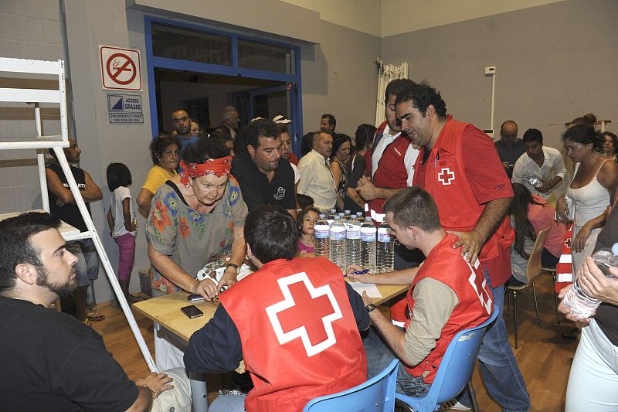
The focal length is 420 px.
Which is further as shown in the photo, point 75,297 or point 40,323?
point 75,297

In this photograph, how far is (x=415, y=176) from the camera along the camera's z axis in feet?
8.54

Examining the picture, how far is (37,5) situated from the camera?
3863mm

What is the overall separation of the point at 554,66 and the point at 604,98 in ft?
2.78

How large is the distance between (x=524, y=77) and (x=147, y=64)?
5634 mm

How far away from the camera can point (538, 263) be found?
3.46 meters

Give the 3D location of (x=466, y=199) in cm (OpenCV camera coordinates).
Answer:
(86, -3, 229)

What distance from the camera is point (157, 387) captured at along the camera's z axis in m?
1.80

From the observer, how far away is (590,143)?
3.46 meters

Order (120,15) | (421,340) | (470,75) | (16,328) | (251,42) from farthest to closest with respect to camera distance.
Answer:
(470,75) → (251,42) → (120,15) → (421,340) → (16,328)

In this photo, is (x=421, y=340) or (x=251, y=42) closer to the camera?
(x=421, y=340)

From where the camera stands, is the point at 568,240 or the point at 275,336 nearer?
the point at 275,336

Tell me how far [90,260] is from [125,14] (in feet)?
8.42

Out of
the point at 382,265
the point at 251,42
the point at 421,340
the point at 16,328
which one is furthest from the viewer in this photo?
the point at 251,42

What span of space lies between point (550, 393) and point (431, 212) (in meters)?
1.83

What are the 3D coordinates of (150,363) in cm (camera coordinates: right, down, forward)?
(-82, 82, 217)

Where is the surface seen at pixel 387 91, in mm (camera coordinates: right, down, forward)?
(615, -896, 3275)

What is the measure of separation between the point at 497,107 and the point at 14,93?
6.91 meters

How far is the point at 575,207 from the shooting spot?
367cm

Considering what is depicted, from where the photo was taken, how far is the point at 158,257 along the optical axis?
88.4 inches

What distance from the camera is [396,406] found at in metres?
2.49

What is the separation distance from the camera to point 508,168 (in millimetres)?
5949

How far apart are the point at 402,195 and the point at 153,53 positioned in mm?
4036
